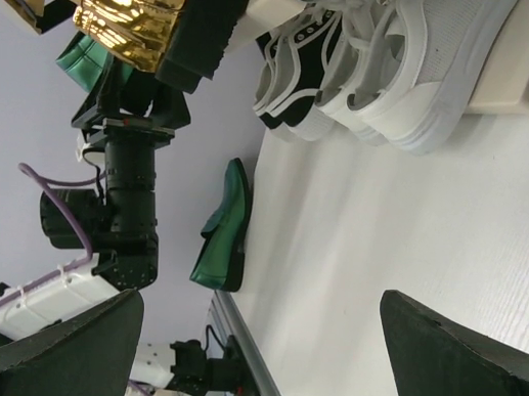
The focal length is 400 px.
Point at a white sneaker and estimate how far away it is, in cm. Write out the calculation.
Pixel: (440, 35)
Opposite edges: (376, 30), (477, 79)
Size in pixels = √((477 - 376)² + (79 - 30)²) = 112 px
True size ≈ 9.4 cm
Distance = focal length × true size / size in pixels = 400 × 9.4 / 112 = 33.6 cm
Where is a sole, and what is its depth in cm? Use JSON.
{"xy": [438, 124], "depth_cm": 33.6}
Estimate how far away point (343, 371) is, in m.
0.488
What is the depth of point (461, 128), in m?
0.374
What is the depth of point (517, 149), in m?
0.318
